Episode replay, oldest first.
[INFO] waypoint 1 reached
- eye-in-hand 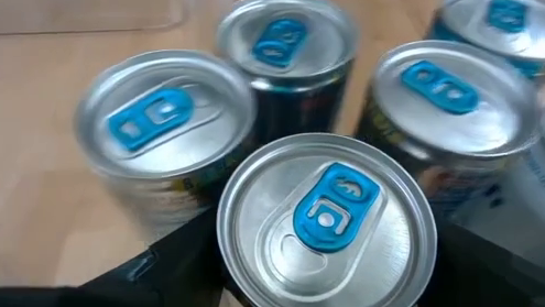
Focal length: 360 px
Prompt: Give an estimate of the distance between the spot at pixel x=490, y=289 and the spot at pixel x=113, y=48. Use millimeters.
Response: About 347 millimetres apart.

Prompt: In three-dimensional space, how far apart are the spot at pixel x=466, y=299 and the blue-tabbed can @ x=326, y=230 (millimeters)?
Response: That's roughly 31 millimetres.

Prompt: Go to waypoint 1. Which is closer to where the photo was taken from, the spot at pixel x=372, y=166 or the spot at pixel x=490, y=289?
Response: It looks like the spot at pixel x=490, y=289 is nearer.

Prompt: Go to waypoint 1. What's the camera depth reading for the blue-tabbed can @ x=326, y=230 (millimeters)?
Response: I'd estimate 82 millimetres.

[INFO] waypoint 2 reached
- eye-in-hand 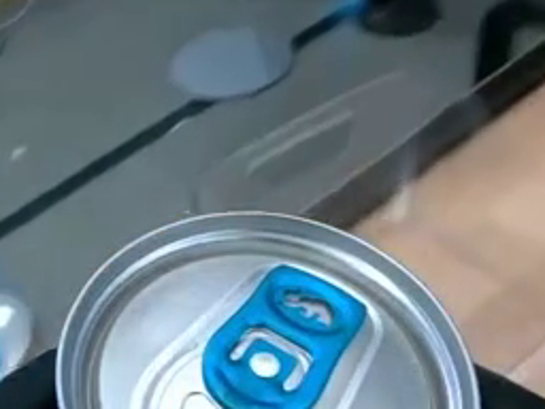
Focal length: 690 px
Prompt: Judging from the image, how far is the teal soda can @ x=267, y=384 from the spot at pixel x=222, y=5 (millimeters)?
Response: Just about 2550 millimetres.

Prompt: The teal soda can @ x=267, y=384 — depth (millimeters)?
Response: 82 millimetres from the camera.

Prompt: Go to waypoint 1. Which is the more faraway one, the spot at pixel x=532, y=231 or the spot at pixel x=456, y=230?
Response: The spot at pixel x=532, y=231, it's more distant.

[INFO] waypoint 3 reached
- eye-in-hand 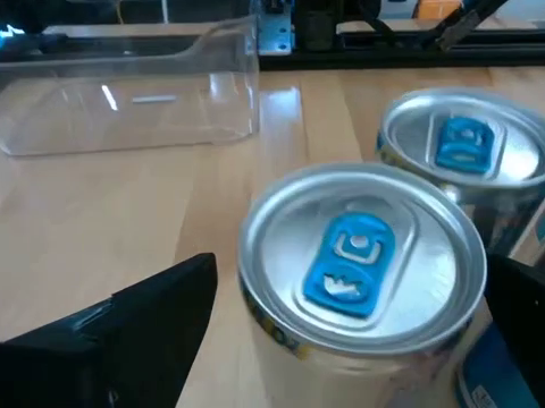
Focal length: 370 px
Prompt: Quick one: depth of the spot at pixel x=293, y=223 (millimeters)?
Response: About 84 millimetres.

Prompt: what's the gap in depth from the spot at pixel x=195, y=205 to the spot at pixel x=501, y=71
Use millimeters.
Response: About 141 millimetres further away.

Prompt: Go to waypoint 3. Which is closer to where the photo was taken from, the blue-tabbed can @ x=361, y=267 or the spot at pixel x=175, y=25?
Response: It's the blue-tabbed can @ x=361, y=267.

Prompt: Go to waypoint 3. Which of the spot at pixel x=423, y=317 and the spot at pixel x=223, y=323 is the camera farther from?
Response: It would be the spot at pixel x=223, y=323.

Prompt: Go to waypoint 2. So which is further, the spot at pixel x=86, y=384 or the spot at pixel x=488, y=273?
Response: The spot at pixel x=488, y=273 is the farther one.

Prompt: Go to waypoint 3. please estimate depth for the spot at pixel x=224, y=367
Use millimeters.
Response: Approximately 192 millimetres.

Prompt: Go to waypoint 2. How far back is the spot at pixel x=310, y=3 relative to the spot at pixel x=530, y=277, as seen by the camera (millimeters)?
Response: Looks like 2014 millimetres.

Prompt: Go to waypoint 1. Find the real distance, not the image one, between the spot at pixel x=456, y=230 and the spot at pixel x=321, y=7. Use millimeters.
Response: Around 97 millimetres, point to point.

